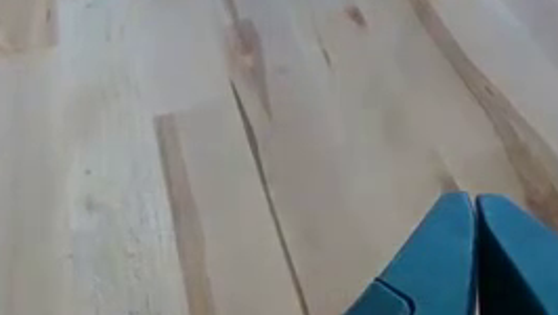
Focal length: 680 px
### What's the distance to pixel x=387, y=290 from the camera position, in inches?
2.8 in

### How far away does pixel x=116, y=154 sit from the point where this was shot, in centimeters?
36.8 cm

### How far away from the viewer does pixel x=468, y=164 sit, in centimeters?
33.1 cm

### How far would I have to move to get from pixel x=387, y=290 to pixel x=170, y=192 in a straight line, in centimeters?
28.2 cm

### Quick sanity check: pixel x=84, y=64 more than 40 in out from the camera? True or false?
False

